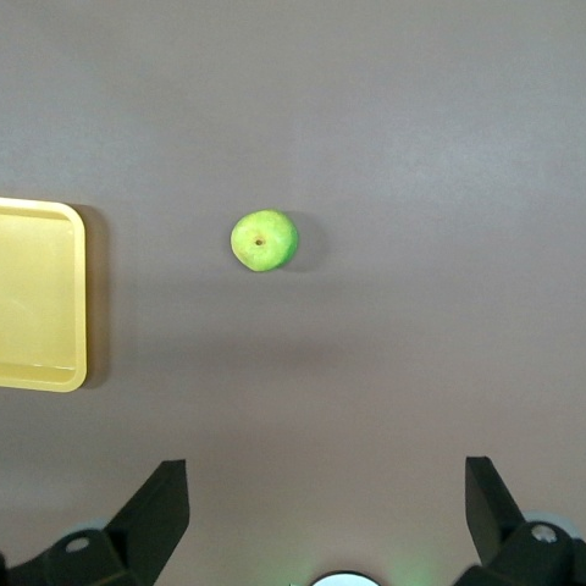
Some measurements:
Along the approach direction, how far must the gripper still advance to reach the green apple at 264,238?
about 16.7 in
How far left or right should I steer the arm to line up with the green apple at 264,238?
left by 3.9 in
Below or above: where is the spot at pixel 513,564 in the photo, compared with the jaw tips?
below
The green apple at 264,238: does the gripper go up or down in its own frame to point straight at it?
up
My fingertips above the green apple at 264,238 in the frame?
no
